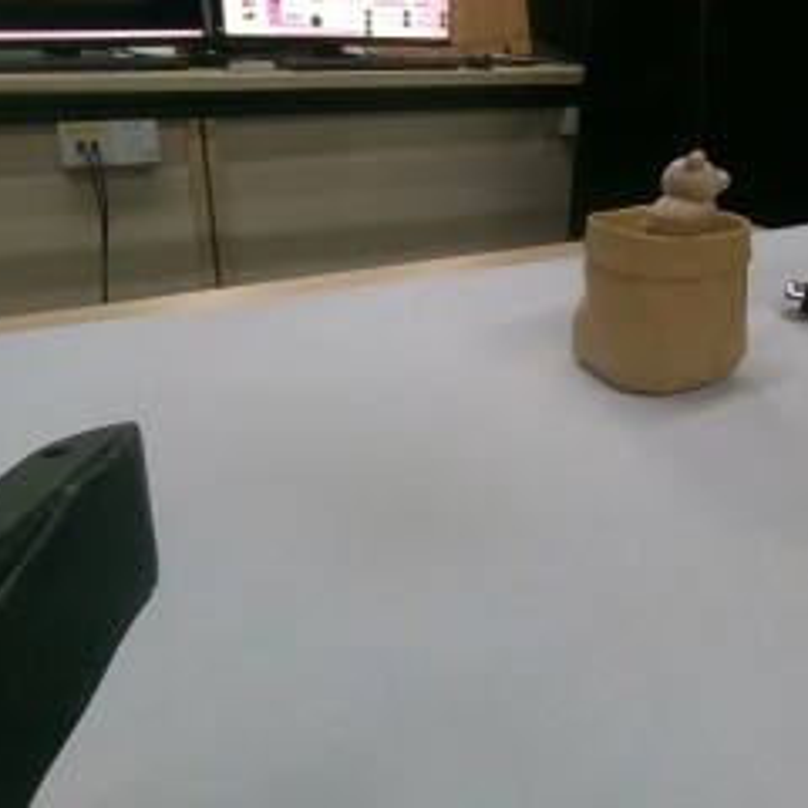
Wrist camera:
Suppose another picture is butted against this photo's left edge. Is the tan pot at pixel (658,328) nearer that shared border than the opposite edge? no
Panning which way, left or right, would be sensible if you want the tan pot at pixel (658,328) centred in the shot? right
